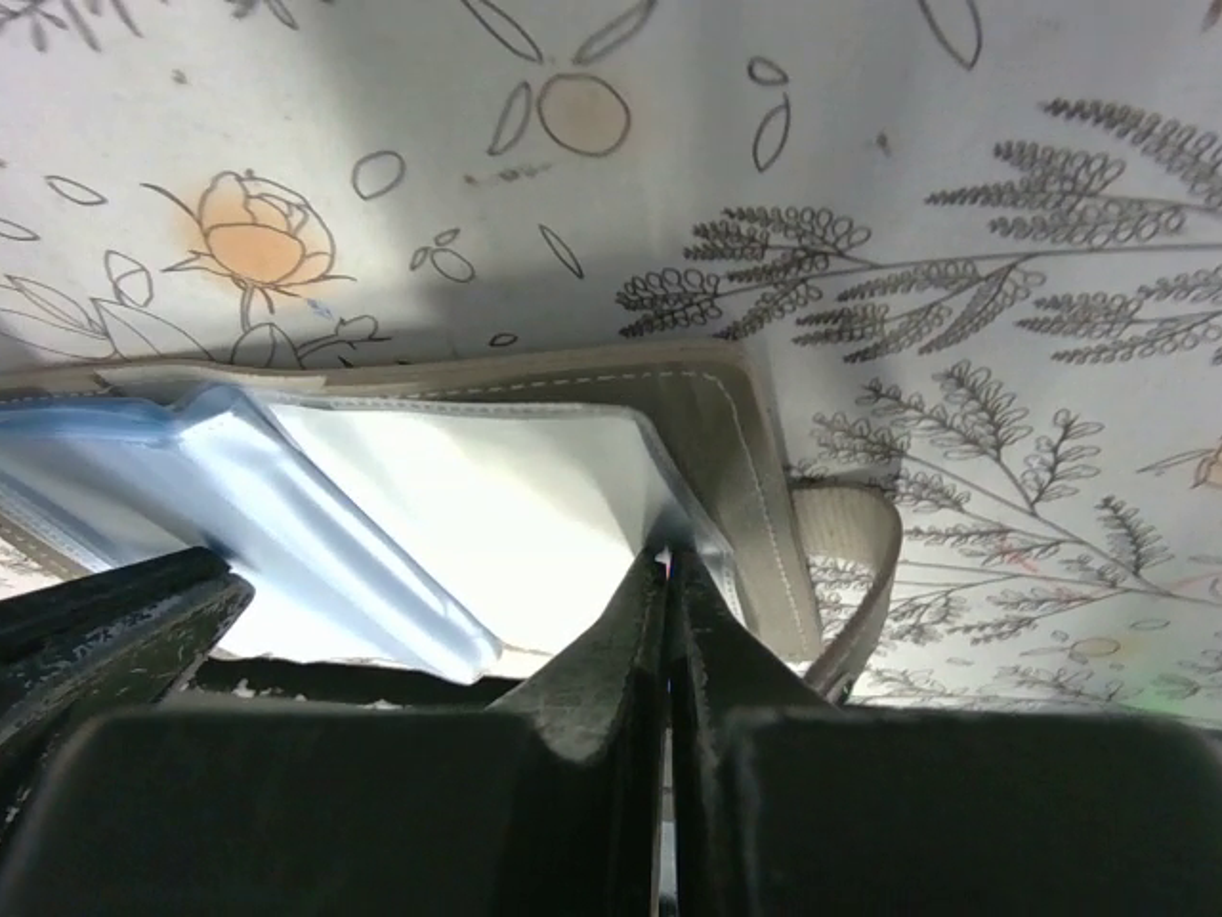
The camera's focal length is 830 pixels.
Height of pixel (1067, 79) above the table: 0.0 cm.
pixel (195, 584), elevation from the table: 1.5 cm.
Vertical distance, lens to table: 7.4 cm.
